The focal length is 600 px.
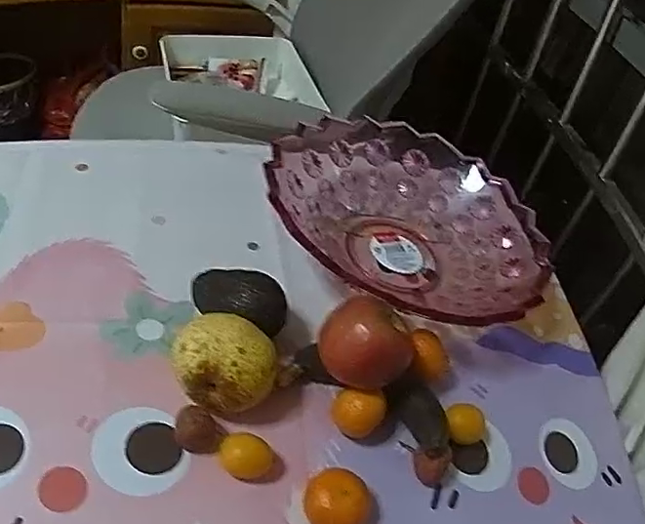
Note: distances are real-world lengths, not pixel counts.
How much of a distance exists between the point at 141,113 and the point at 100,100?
8.8 cm

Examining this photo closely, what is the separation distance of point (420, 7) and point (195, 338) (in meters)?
0.578

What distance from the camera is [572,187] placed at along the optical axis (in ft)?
2.636

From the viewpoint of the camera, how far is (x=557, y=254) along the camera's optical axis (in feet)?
2.735

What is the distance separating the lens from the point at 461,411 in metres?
0.449

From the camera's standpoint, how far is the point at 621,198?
716mm

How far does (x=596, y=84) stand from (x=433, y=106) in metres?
0.449

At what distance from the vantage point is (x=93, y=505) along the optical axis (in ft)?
1.132

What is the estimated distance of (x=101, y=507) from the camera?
34.6cm

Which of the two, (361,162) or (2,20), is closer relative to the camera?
(361,162)

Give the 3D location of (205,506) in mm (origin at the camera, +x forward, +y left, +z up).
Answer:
(367, 74, -161)

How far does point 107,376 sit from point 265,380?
0.121 meters

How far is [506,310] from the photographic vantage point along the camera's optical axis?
48.1 cm

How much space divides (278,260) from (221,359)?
0.583 ft

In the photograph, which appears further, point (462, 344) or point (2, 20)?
point (2, 20)

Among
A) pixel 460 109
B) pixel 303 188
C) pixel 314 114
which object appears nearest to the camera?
pixel 303 188

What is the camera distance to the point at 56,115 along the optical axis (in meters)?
1.537

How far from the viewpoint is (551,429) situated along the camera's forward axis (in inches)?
19.69

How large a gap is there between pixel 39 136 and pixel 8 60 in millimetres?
257

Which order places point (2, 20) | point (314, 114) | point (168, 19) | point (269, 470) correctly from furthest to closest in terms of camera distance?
1. point (2, 20)
2. point (168, 19)
3. point (314, 114)
4. point (269, 470)

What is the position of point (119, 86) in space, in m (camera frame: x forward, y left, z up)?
(1.085, 0.363, 0.353)

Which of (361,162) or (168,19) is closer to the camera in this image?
(361,162)

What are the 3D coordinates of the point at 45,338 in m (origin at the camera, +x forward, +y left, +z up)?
(0.427, 0.213, -0.055)
